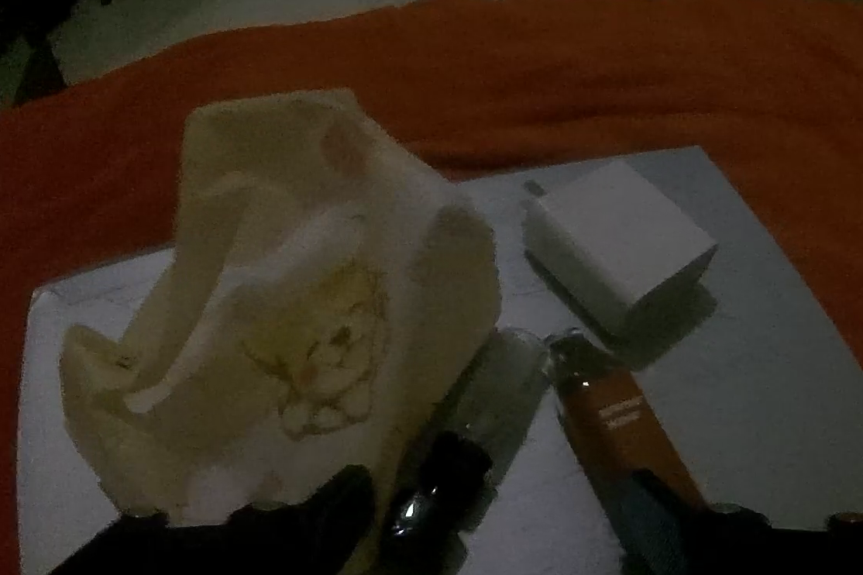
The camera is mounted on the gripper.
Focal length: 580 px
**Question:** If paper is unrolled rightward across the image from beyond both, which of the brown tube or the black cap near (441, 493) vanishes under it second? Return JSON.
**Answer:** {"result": "the brown tube"}

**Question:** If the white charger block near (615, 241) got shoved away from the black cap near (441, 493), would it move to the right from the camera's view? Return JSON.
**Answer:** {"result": "yes"}

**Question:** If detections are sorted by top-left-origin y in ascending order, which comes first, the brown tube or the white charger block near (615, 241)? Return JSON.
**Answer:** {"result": "the white charger block"}

